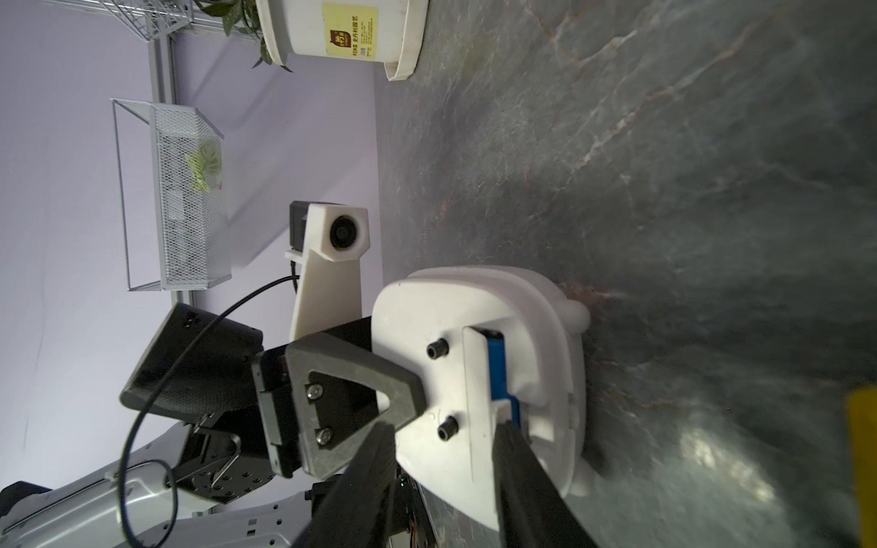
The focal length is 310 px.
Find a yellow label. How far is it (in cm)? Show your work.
Location: (348, 21)
Opposite edges: (324, 29), (377, 33)
Size in the image = √((377 − 324)² + (33 − 29)²) = 53 px
True size ≈ 4.9 cm
Depth = focal length × true size ÷ size in the image = 310 × 4.9 ÷ 53 = 28.7 cm
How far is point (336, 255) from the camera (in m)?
0.17
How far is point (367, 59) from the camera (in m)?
0.34
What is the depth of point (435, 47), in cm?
26.9
